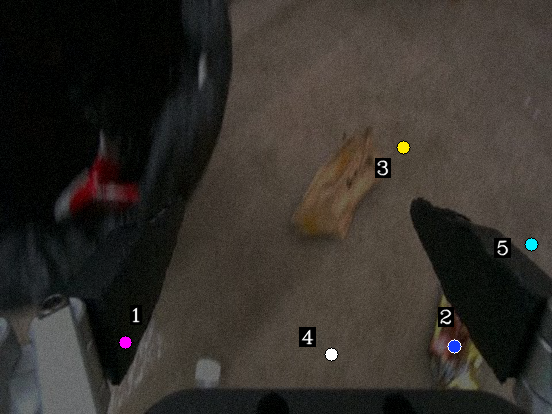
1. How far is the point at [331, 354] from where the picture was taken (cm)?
39.5
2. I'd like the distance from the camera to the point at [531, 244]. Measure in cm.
45.9
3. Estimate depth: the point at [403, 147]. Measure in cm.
55.2
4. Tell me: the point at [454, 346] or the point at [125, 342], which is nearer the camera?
point at [125, 342]
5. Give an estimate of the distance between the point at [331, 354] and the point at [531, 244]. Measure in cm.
36.4
